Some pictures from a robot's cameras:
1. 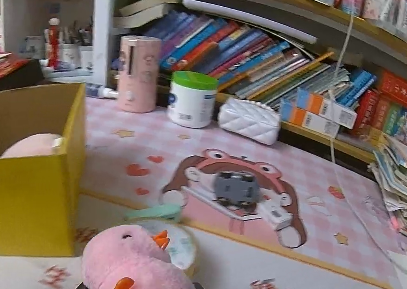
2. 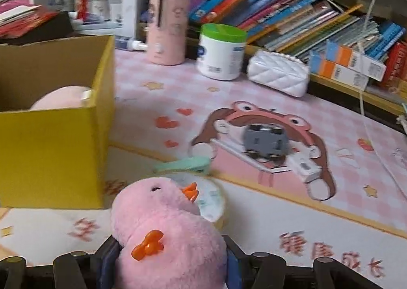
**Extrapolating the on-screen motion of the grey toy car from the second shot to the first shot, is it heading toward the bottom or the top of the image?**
the bottom

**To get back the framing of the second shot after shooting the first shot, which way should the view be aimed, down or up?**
down

